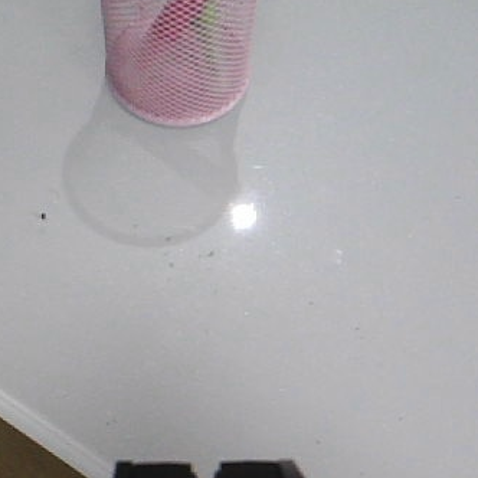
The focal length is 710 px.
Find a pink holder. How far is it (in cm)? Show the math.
Position in the image: (177, 49)
Edges: (107, 61), (248, 61)
Size in pixels = 248 − 107 = 141 px
Actual size ≈ 7.4 cm
Depth = focal length × actual size / size in pixels = 710 × 7.4 / 141 = 37.3 cm
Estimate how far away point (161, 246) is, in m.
0.358
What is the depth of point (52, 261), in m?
0.352
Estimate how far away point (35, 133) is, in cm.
38.4
